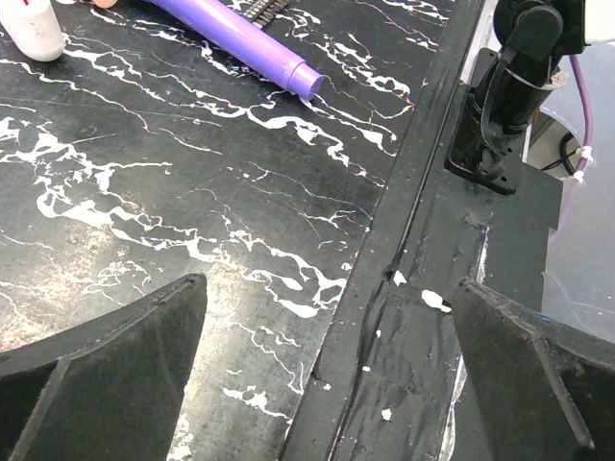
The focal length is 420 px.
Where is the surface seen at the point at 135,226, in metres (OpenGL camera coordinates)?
(-0.118, 0.003, -0.293)

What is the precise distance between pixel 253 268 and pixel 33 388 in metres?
0.23

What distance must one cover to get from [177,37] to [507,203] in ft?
1.12

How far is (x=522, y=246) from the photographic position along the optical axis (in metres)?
0.34

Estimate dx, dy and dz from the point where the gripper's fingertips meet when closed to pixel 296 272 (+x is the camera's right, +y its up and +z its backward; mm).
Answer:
(-15, -10, -146)

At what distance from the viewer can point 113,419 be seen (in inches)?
3.56

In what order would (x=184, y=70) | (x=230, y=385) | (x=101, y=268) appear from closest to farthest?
(x=230, y=385), (x=101, y=268), (x=184, y=70)

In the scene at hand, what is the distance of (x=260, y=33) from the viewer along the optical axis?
372 millimetres

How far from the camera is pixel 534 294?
31.7cm

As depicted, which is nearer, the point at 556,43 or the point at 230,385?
the point at 230,385

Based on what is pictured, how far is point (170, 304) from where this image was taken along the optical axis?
12.0 centimetres

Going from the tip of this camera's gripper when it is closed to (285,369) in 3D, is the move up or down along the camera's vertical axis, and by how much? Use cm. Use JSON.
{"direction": "down", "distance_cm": 6.8}

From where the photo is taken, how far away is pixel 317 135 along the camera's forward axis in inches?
14.32

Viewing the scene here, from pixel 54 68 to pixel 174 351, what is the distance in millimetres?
330

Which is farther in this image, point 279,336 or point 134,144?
point 134,144

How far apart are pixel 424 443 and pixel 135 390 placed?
21.2 cm

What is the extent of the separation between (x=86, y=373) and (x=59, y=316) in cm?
20.6

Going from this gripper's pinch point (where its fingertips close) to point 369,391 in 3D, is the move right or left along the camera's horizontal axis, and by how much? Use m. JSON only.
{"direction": "right", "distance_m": 0.033}

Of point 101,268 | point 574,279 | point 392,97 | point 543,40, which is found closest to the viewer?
point 101,268

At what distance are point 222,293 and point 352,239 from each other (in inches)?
4.09

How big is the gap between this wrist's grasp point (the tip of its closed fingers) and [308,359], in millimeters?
134

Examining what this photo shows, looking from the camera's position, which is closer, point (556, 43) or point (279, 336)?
point (279, 336)

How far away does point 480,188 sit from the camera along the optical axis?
36.8 cm

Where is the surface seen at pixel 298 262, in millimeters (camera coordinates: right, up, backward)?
(-6, -23, -300)

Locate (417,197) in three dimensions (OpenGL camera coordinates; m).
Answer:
(0.095, 0.028, -0.353)

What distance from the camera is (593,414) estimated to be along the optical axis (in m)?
0.07

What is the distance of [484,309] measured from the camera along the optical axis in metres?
0.12
